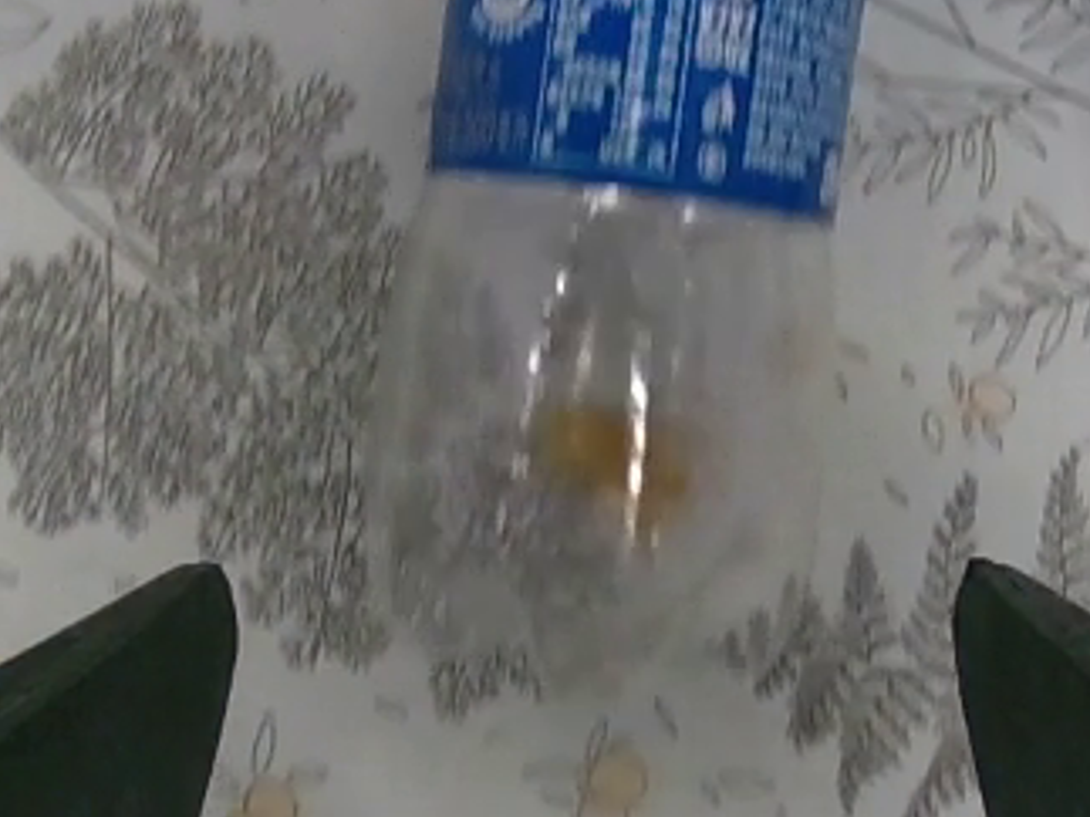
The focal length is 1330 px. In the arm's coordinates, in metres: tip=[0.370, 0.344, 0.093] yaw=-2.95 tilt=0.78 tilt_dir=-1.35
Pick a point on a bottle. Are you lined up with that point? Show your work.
Bottle: at (609, 329)
Going straight down, the gripper lands at: (611, 501)
Offset right in the picture ≈ -0.001 m
Offset up in the picture ≈ 0.029 m
Picture right, in the arm's axes = (cos(yaw), sin(yaw)) = (cos(-2.95), sin(-2.95)) = (-0.982, -0.190)
Picture up, in the arm's axes = (-sin(yaw), cos(yaw)) = (0.190, -0.982)
Move = offset right · picture right + offset up · picture up = -0.001 · (-0.982, -0.190) + 0.029 · (0.190, -0.982) = (0.006, -0.028) m
Goal = tip + move = (0.370, 0.344) + (0.006, -0.028) = (0.376, 0.316) m
Length of the move = √(0.006² + (-0.028)²) = 0.029 m
Lined up (within 0.02 m)? 0.029 ≥ 0.02, so no
